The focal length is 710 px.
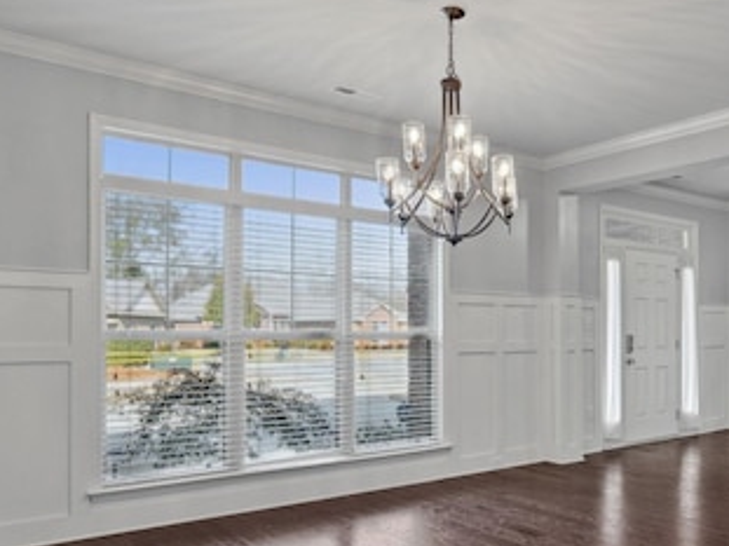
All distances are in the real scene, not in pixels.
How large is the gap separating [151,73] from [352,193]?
1505 mm

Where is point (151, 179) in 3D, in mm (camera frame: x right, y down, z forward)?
(-1257, -554, 4749)

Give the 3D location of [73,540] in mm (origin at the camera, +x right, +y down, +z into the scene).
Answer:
(-1600, 1528, 4264)

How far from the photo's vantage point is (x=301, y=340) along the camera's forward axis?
16.9ft

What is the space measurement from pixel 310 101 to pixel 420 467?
2.83 metres

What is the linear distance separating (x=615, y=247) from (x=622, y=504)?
131 inches

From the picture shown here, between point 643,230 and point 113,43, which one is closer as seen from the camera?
point 113,43

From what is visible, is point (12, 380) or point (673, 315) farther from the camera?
point (673, 315)

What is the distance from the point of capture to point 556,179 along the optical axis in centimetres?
626

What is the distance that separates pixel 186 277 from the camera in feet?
15.7

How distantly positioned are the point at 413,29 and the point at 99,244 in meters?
2.21

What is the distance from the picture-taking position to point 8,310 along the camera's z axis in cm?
427

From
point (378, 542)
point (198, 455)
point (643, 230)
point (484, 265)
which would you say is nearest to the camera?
point (378, 542)

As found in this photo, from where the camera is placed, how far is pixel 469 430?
5.77 meters

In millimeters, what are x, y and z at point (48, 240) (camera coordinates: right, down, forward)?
(-1715, -159, 4404)

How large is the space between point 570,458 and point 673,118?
3.03m

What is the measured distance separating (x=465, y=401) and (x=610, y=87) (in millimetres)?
2734

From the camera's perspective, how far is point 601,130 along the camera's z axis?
533 centimetres

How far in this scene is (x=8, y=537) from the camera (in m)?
4.12

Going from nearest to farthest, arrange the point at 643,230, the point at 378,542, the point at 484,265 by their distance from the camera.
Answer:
the point at 378,542 < the point at 484,265 < the point at 643,230

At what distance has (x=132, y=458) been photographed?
179 inches

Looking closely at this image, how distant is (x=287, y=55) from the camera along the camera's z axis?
4.33 metres
